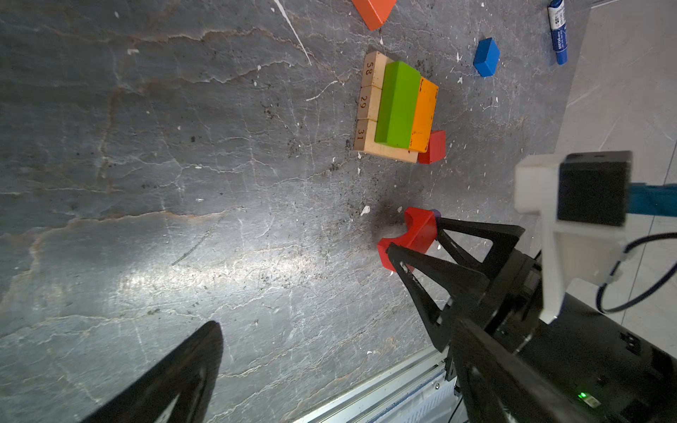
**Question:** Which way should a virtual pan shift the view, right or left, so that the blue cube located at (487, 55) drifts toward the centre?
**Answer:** Right.

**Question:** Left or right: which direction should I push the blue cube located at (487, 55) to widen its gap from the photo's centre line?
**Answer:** Right.

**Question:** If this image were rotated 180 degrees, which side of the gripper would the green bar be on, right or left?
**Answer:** Left.

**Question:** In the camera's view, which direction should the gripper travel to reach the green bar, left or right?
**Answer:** Right.

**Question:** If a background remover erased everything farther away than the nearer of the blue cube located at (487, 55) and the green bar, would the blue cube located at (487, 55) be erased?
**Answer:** Yes.

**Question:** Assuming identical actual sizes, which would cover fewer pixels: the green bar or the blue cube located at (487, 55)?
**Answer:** The blue cube.

